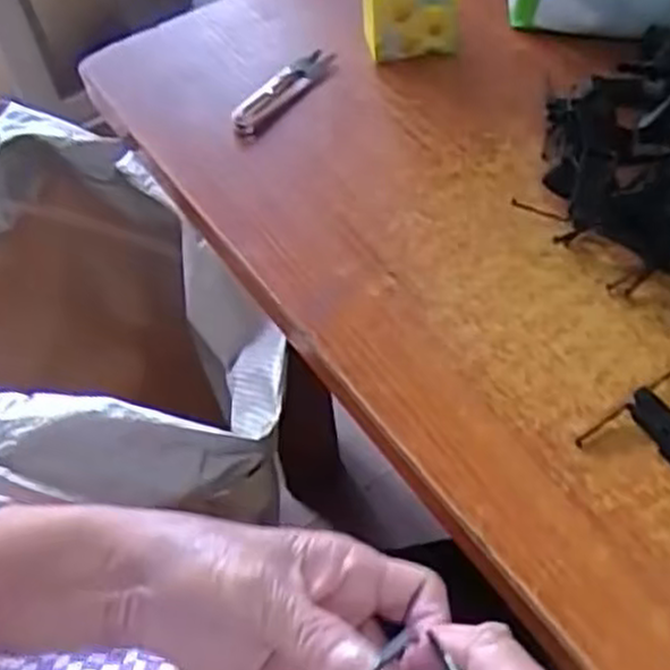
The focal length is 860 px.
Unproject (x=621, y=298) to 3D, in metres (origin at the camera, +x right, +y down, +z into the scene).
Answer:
(0.171, -0.022, 0.504)

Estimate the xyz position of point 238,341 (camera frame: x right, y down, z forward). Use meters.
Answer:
(-0.068, 0.005, 0.607)

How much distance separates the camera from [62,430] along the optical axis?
1.675 ft

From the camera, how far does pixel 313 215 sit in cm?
56.3

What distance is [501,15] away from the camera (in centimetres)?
66.4

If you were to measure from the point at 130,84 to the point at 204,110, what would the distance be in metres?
0.064

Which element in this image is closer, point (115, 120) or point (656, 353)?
point (656, 353)

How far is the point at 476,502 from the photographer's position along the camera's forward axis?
1.448 feet

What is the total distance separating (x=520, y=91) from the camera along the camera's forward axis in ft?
2.021

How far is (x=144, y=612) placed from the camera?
34.7 centimetres

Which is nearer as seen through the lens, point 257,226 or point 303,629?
point 303,629

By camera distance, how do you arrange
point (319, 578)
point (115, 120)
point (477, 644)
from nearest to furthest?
point (477, 644), point (319, 578), point (115, 120)

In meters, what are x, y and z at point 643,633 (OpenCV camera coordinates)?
(0.147, 0.142, 0.397)

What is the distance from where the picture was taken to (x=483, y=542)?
41.9 centimetres

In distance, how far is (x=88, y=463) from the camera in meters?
0.502

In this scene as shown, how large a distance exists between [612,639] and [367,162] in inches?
13.29

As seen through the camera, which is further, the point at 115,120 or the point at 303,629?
the point at 115,120

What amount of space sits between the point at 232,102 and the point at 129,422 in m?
0.247

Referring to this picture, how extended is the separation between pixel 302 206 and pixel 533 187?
151mm

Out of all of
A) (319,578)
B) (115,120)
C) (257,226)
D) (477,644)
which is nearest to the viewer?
(477,644)

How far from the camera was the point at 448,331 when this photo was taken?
0.502 meters

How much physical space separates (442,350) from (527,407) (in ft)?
0.194

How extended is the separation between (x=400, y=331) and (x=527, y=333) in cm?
7.5
